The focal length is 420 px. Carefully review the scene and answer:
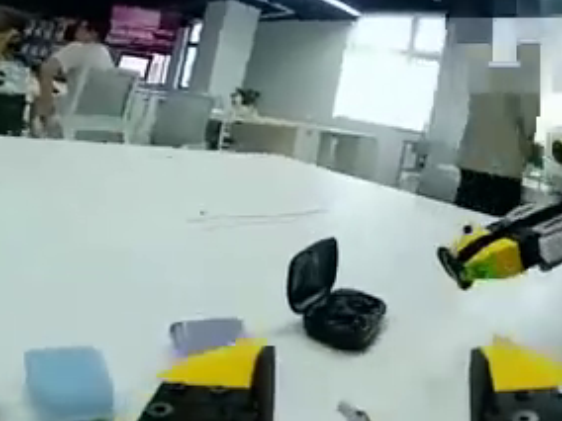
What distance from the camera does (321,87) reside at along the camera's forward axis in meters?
5.65

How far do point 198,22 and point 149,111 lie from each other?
3.47 m

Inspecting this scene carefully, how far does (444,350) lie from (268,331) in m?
0.15

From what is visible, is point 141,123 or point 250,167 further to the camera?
point 141,123

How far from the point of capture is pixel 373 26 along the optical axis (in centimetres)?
519.2

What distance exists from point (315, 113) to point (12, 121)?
4.00 meters

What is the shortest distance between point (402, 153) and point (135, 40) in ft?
10.36

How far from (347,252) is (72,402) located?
434 mm

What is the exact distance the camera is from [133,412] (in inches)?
8.38

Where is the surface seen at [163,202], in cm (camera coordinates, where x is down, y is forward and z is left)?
(-0.8, 64.3, 18.7)

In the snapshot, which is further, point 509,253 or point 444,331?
point 444,331

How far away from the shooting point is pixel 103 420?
200 millimetres

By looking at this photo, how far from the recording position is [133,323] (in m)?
0.30

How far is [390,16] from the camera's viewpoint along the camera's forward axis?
5046 mm

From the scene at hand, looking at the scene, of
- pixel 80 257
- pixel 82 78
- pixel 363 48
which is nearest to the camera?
pixel 80 257

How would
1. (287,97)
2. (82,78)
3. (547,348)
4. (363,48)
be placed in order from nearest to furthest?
(547,348), (82,78), (363,48), (287,97)

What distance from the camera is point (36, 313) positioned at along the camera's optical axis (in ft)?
0.91

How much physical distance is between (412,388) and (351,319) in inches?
3.30

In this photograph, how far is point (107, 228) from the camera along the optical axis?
0.49 meters

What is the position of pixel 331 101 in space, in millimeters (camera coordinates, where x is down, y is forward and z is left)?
(-1486, 5555, -674)

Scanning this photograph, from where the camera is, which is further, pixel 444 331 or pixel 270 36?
pixel 270 36

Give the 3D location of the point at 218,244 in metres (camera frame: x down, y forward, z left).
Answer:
(0.042, 0.515, 0.078)

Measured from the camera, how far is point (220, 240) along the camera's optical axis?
0.53m
